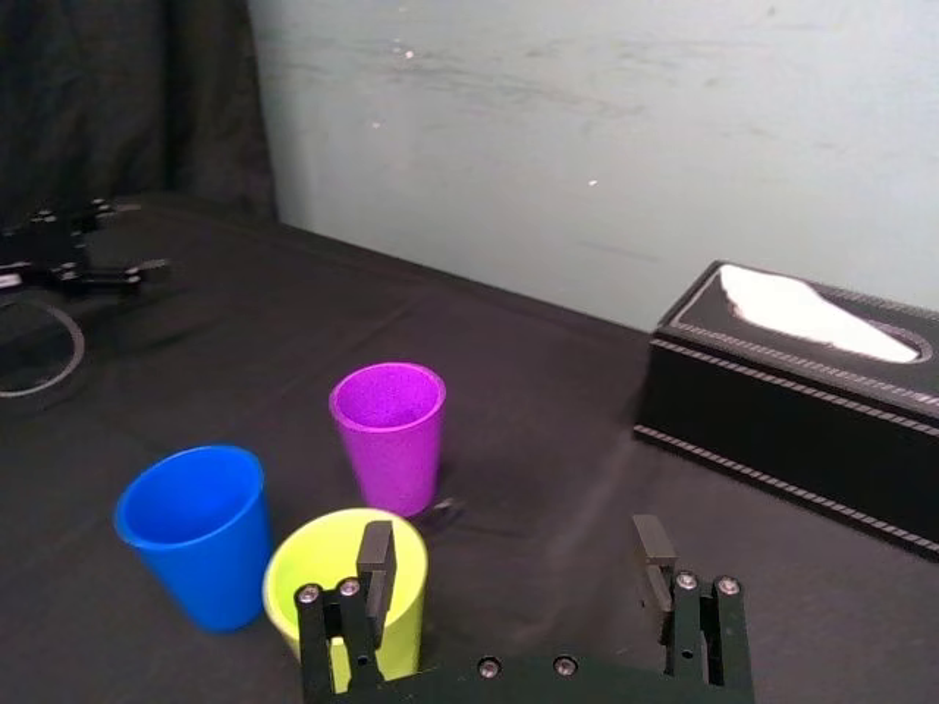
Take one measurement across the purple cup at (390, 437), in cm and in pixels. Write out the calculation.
True size ≈ 5.7 cm
Opposite edges: (340, 433), (440, 442)
Size in the image = √((440 - 340)² + (442 - 433)²) = 100 px
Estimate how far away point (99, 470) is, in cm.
39.7
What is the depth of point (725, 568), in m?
0.329
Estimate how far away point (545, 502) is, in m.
0.372
